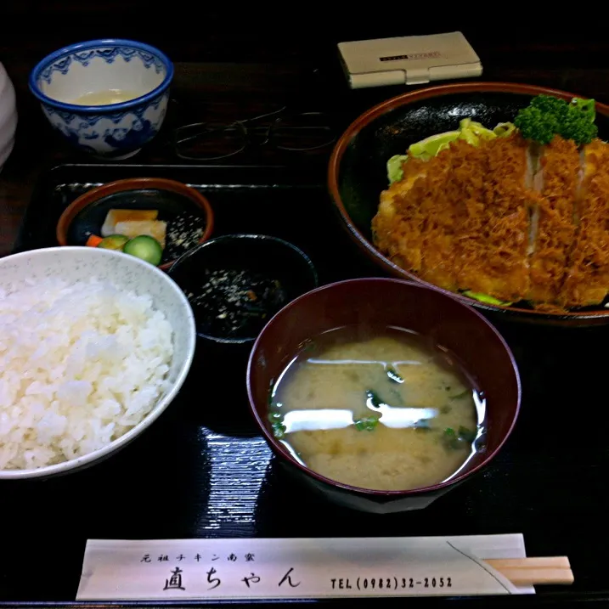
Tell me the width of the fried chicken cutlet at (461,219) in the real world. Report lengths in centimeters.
9.0 cm
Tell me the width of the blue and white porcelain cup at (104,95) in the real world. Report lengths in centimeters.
9.1 cm
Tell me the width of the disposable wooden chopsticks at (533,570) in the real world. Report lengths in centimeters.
1.2 cm
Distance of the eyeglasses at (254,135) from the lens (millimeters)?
Close to 551 mm.
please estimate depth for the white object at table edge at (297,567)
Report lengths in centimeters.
Roughly 34.1 cm from the viewpoint.
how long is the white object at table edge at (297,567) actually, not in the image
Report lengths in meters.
About 0.182 m, I think.
